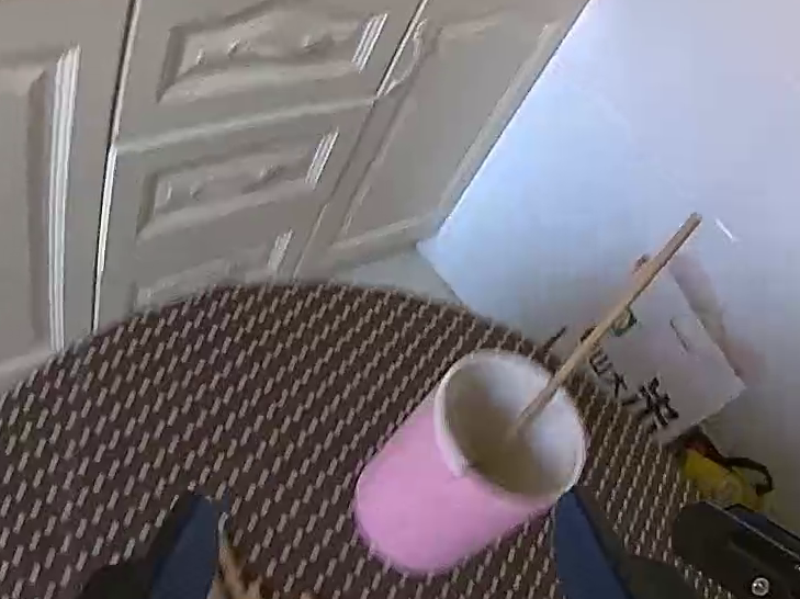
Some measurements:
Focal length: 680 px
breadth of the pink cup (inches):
2.9
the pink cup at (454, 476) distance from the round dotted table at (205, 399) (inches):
6.3
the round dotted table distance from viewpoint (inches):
14.7
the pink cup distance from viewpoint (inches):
11.2
